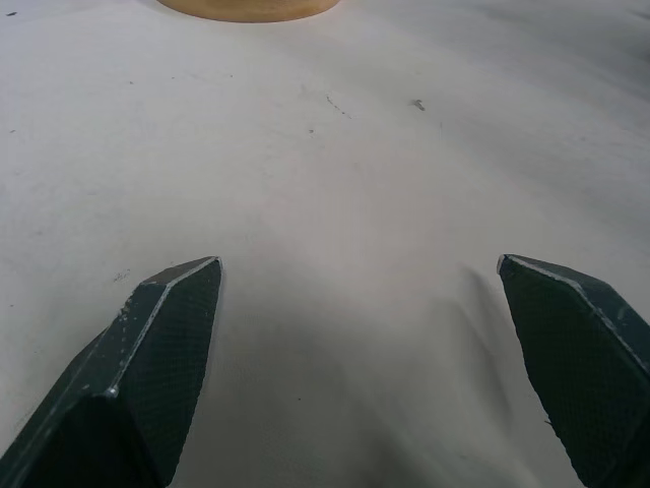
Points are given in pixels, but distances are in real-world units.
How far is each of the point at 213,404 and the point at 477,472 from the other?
0.059 meters

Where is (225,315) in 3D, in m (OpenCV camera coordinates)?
(-0.025, 0.018, 0.103)

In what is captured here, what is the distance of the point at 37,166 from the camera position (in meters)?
0.134

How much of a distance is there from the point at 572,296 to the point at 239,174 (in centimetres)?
10.4

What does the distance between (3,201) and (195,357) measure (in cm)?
9.2

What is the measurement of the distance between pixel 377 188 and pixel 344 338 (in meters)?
0.057

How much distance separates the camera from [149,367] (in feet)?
0.209

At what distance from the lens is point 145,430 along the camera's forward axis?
0.062 metres

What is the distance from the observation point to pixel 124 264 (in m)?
0.110

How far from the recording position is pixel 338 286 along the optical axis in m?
0.111

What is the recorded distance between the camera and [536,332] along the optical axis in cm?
8.3

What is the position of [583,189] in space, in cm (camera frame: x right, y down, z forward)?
(9.6, -2.1, 14.7)

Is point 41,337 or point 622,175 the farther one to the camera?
point 622,175

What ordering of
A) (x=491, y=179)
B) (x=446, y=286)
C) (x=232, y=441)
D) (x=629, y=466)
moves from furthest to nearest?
(x=491, y=179) → (x=446, y=286) → (x=232, y=441) → (x=629, y=466)

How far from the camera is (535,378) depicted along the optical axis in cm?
8.2

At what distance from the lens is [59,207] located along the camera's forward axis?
0.402ft

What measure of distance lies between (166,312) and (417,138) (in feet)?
0.402

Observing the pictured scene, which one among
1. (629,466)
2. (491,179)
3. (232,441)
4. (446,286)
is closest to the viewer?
(629,466)

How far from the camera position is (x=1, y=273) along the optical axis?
10.7cm

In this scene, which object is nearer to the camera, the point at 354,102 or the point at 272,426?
the point at 272,426

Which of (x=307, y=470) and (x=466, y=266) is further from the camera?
(x=466, y=266)

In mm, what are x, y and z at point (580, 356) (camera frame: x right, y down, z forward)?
(45, 20, 70)
